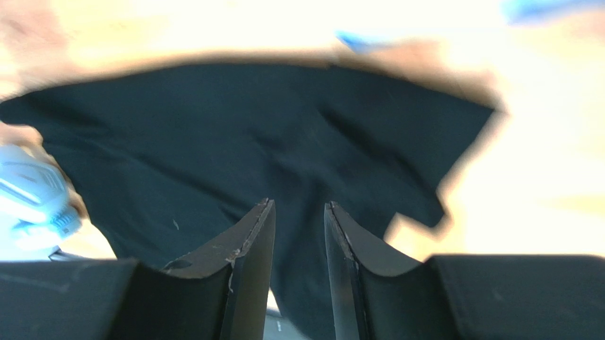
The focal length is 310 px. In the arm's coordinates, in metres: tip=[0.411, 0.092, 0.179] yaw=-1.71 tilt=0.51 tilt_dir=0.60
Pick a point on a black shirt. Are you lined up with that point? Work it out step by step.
Black shirt: at (248, 134)
Where the gripper would land: (361, 107)
Offset right in the picture ≈ -0.124 m
Offset up in the picture ≈ -0.045 m
Picture right, in the arm's axes = (cos(yaw), sin(yaw)) = (cos(-1.71), sin(-1.71)) = (-0.139, -0.990)
Picture up, in the arm's axes = (-sin(yaw), cos(yaw)) = (0.990, -0.139)
Move = offset right · picture right + offset up · picture up = -0.124 · (-0.139, -0.990) + (-0.045) · (0.990, -0.139) = (-0.027, 0.129) m
Goal = tip + move = (0.411, 0.092) + (-0.027, 0.129) = (0.384, 0.221) m
Distance to move = √((-0.027)² + 0.129²) = 0.132 m
Lined up (within 0.02 m)? 0.132 ≥ 0.02, so no
